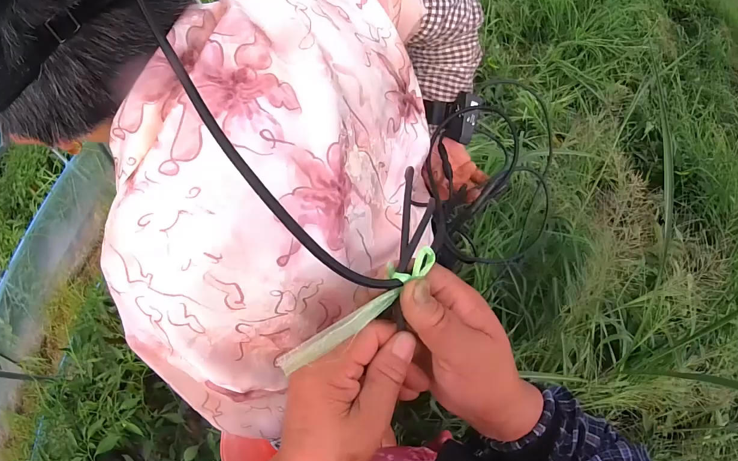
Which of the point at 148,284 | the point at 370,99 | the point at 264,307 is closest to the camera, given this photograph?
the point at 148,284

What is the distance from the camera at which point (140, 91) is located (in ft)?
0.582

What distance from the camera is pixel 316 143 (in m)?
0.236

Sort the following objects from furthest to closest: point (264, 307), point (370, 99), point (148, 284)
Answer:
point (370, 99) → point (264, 307) → point (148, 284)

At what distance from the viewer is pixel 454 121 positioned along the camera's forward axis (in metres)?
0.474

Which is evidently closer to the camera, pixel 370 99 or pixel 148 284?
pixel 148 284

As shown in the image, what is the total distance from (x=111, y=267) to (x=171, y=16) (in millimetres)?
167

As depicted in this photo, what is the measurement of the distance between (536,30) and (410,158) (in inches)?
86.72

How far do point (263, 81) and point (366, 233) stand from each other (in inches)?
5.34

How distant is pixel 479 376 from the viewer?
189 millimetres

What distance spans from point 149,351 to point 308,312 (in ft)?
0.415

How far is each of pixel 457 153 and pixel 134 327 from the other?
0.454 metres

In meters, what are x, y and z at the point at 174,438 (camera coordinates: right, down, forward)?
(-0.694, 0.740, 1.036)

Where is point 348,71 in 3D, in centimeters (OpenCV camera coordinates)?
(-1.3, -12.1, 26.2)

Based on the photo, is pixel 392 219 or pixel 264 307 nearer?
pixel 264 307

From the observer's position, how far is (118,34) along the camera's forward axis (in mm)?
152

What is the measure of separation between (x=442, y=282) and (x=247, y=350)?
5.84 inches

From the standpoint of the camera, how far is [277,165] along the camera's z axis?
21.9 cm

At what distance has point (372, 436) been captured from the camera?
0.180 m

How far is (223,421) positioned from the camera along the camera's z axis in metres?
0.287

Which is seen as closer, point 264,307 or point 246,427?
point 264,307

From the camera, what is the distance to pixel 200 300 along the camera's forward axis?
21.1 centimetres

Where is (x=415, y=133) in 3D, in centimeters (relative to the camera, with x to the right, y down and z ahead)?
(4.6, -9.5, 35.3)
